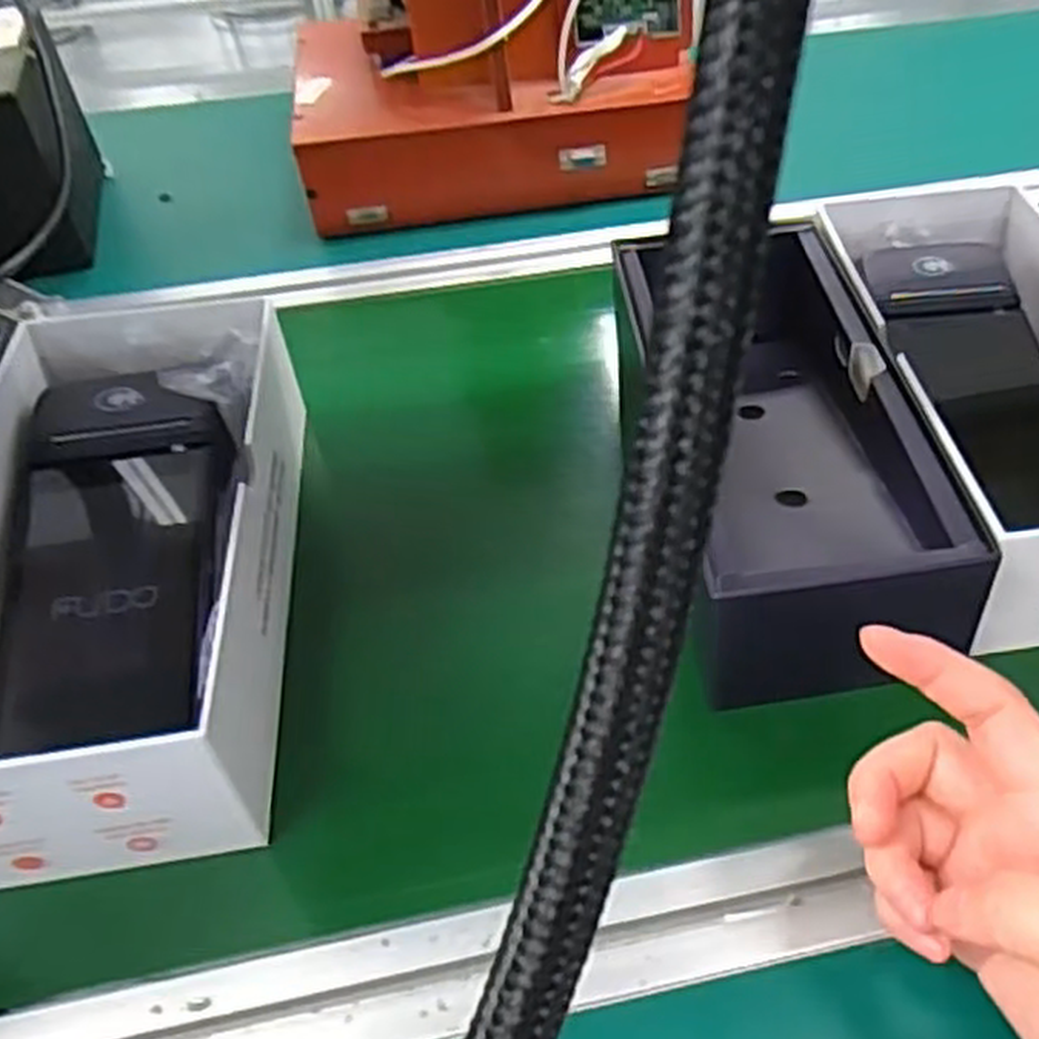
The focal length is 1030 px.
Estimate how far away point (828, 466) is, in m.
0.447
